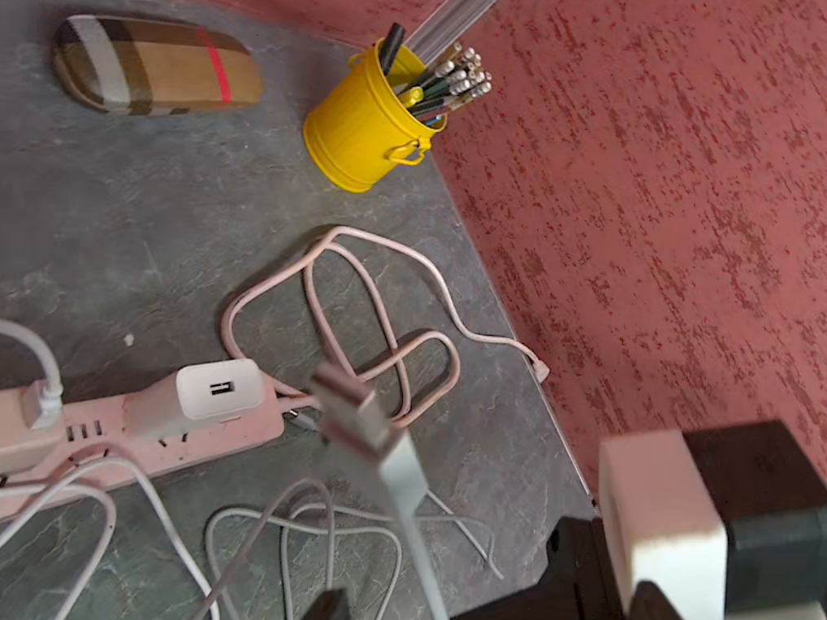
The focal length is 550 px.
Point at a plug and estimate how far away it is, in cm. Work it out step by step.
Pixel: (205, 394)
Edge pixels: (186, 366), (203, 427)
Apparent span = sqrt((203 - 186)^2 + (427 - 366)^2) = 63 px
Actual span ≈ 3.0 cm
Distance from the camera = focal length * actual span / apparent span = 550 * 3.0 / 63 = 26.2 cm
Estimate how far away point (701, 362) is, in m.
0.702
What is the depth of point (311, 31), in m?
0.669
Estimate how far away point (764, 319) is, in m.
0.659
